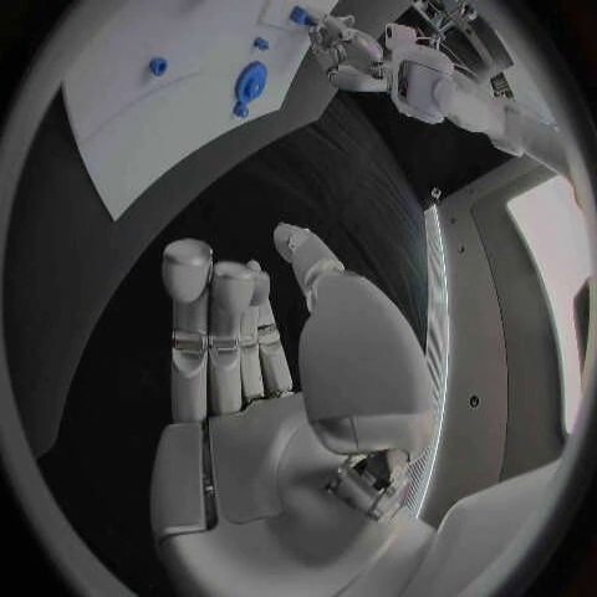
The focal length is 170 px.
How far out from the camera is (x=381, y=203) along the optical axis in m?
1.283

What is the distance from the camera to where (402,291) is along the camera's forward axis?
1132 millimetres

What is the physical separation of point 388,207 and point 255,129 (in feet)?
4.831

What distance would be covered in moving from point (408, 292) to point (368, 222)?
0.573m

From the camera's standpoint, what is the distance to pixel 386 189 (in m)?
1.423

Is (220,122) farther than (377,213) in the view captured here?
No

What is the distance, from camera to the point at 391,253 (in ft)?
3.818

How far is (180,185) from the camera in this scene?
24.1 centimetres

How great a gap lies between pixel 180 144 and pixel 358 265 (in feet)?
3.089

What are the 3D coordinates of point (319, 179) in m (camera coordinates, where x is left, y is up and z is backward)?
(-0.161, 0.589, -0.944)

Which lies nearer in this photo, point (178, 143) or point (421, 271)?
point (178, 143)

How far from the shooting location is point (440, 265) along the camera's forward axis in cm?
144.6

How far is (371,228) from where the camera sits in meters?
1.095

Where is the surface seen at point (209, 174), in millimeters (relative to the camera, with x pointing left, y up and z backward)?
(182, 213, -301)

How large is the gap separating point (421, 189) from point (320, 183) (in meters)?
2.414

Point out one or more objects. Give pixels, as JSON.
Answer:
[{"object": "board", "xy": [138, 112]}]

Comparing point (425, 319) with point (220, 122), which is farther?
point (425, 319)

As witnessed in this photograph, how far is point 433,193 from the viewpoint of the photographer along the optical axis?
194.2cm
